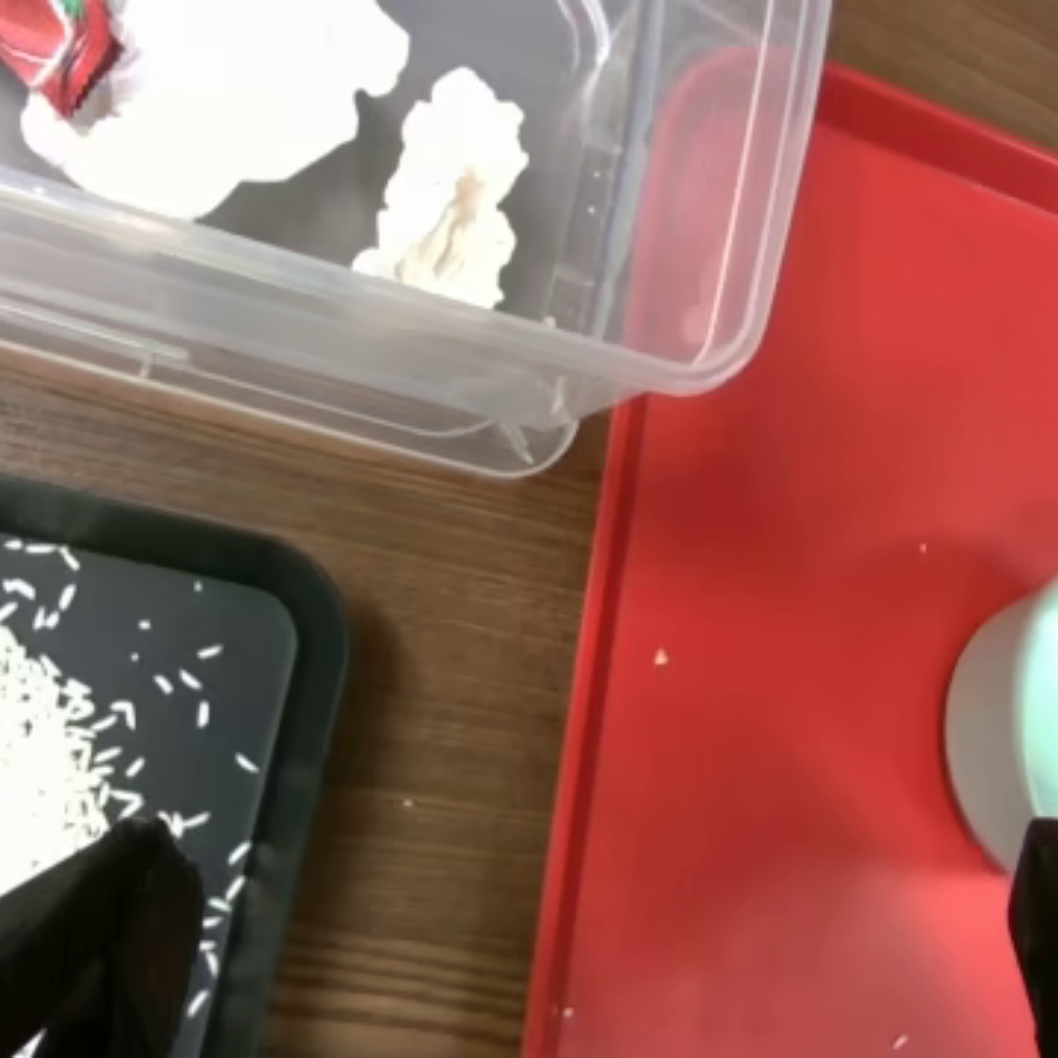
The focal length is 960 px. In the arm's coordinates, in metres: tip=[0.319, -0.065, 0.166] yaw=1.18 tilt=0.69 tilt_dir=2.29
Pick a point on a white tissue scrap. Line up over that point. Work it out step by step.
White tissue scrap: pixel (216, 113)
Spot straight below the gripper: (379, 744)
Error right in the image ≈ -0.051 m
Error up in the image ≈ 0.156 m
Image right, in the arm's axes = (cos(yaw), sin(yaw)) = (cos(1.18), sin(1.18)) = (0.381, 0.925)
Image up, in the arm's axes = (-sin(yaw), cos(yaw)) = (-0.925, 0.381)
Move = error right * image right + error up * image up = -0.051 * (0.381, 0.925) + 0.156 * (-0.925, 0.381) = (-0.164, 0.012) m
Target = tip + move = (0.319, -0.065) + (-0.164, 0.012) = (0.155, -0.053) m
Length of the move = sqrt((-0.164)^2 + 0.012^2) = 0.164 m
Lined up before moving (within 0.02 m)? 0.164 >= 0.02, so no
